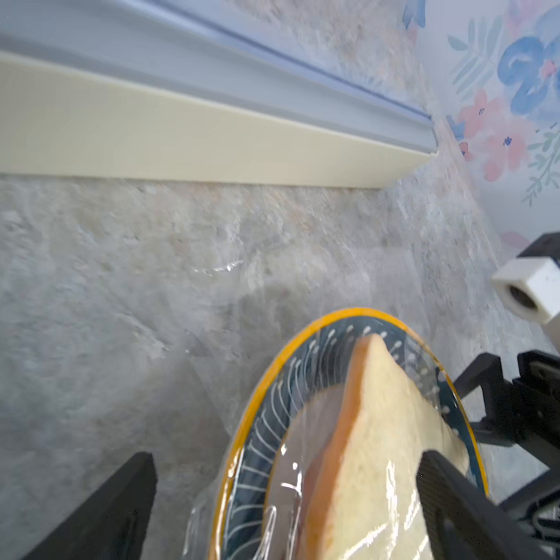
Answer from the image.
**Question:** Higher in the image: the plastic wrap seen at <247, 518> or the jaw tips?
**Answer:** the jaw tips

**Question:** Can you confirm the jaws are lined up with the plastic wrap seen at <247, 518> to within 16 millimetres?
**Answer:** nope

